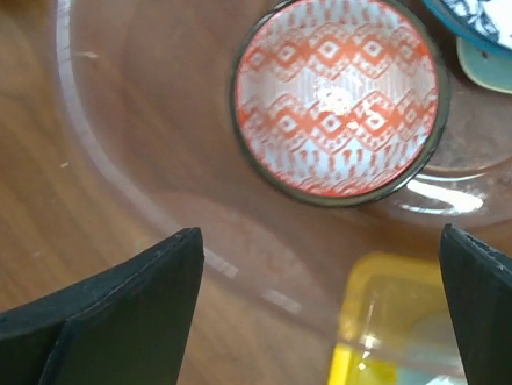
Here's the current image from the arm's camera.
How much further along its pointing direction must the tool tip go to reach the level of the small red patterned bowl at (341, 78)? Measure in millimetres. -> ~170 mm
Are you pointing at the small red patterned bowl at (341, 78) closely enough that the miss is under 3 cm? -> no
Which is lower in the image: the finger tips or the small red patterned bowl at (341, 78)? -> the finger tips
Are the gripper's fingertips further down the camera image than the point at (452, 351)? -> no
